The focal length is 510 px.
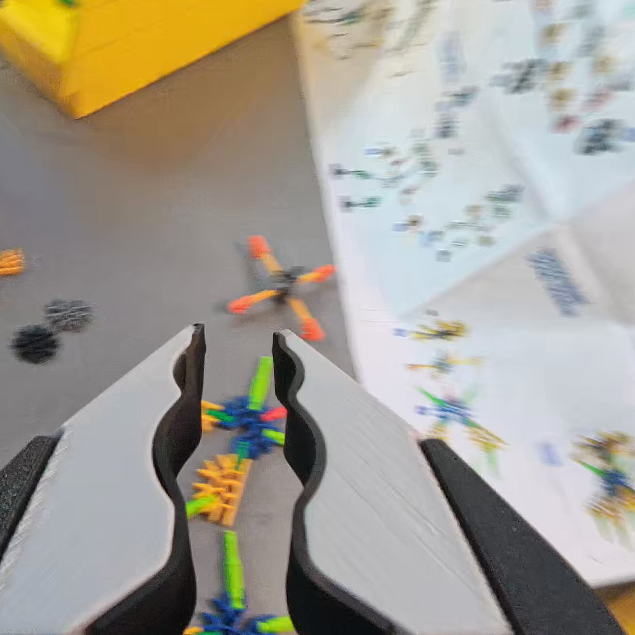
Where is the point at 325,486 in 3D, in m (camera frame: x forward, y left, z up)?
(0.083, -0.001, -0.029)

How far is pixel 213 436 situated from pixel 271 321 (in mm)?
87

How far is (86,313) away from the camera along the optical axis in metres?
0.278

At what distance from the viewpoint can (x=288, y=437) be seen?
109 mm

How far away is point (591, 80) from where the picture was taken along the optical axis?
0.311m

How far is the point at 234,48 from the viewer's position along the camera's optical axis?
0.448m

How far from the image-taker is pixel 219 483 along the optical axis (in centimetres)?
25.5

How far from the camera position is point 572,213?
1.005 feet

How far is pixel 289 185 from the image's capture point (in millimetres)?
395

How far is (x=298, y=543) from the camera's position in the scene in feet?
0.234

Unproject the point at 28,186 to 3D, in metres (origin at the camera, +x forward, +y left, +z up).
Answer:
(0.306, 0.179, 0.078)

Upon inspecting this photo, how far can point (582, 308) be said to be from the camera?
1.020 feet

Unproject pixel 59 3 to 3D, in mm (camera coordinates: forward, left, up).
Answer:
(388, 194, 226)

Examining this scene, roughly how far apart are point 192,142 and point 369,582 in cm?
36.3
